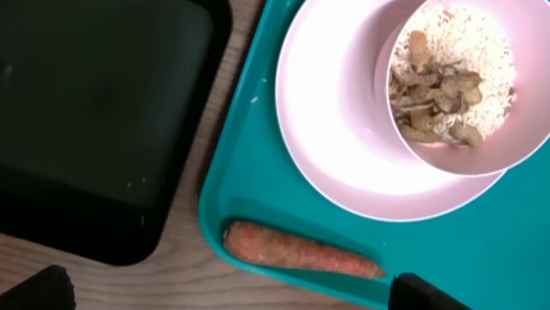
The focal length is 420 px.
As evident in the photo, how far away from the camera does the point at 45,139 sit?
0.893 feet

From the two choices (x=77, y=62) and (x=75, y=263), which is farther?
(x=75, y=263)

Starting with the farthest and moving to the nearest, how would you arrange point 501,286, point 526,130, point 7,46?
1. point 501,286
2. point 526,130
3. point 7,46

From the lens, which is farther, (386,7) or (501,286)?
(501,286)

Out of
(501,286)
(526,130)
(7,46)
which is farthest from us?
(501,286)

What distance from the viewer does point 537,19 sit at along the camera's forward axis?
0.896 feet

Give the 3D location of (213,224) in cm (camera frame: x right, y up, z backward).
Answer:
(-4.5, -5.0, -30.0)

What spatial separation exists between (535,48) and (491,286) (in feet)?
0.622

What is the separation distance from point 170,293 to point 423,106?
0.227 meters

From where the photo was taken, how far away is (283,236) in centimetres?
30.1

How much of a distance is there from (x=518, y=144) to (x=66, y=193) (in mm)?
309

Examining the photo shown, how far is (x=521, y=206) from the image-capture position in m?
0.348

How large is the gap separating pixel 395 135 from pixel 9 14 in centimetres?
27.3

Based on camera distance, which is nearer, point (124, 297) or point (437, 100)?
point (437, 100)

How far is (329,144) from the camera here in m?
0.306

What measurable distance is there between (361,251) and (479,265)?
10.0 centimetres

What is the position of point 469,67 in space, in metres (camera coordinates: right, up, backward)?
(0.131, 0.059, -0.294)

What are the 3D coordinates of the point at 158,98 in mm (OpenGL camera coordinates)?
(-80, 39, -280)

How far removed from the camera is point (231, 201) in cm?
30.7

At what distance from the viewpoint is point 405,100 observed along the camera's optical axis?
0.960ft

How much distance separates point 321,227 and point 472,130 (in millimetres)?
125

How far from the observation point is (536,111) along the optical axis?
0.955 ft

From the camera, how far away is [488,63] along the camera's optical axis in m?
0.301
